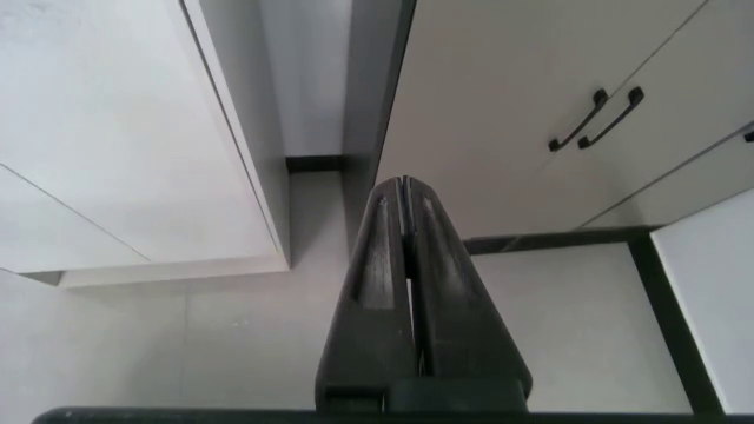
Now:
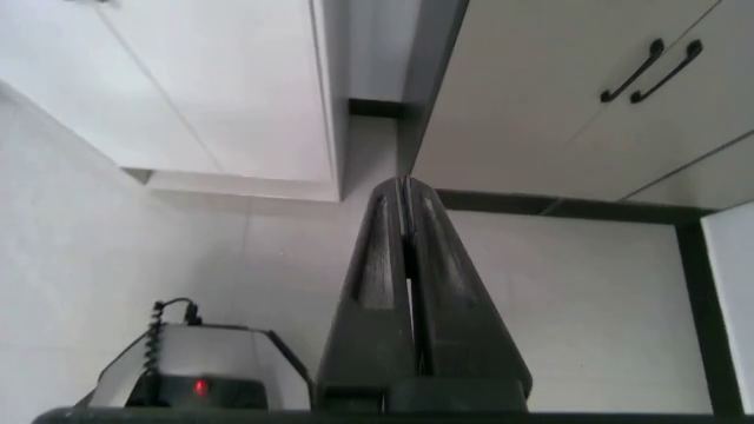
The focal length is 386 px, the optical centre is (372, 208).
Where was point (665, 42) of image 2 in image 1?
[607, 92]
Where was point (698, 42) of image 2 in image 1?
[638, 90]
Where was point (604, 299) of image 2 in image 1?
[576, 329]
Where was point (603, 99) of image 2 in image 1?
[552, 148]
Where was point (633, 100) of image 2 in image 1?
[581, 146]
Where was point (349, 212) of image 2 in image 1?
[304, 277]
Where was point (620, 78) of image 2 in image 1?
[567, 128]
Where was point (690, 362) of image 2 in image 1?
[667, 378]
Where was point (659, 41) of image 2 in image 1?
[601, 91]
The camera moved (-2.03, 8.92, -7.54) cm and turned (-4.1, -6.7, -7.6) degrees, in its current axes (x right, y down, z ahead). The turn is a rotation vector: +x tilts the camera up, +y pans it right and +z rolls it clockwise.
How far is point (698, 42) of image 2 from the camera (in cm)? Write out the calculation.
Same point in image 1: (638, 90)
Lens distortion: small
Corrected for the turn = (638, 90) rotated by (4.1, 6.7, 7.6) degrees = (736, 90)
Shift in y = 90 - 42 = 48 px
Pixels from centre = 90 - 208 = -118 px
Depth = (focal length * move down - pixels from centre * move ahead) / shift = (386 * 8.92 - (-118) * (-7.54)) / 48 = (3443.12 - 889.72) / 48 = 2553.4 / 48 = 53.2 cm
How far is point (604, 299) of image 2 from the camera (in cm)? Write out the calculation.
Same point in image 1: (576, 329)
Lens distortion: small
Corrected for the turn = (576, 329) rotated by (4.1, 6.7, 7.6) degrees = (615, 337)
Shift in y = 337 - 299 = 38 px
Pixels from centre = 337 - 208 = 129 px
Depth = (focal length * move down - pixels from centre * move ahead) / shift = (386 * 8.92 - 129 * (-7.54)) / 38 = (3443.12 - (-972.66)) / 38 = 4415.78 / 38 = 116.2 cm
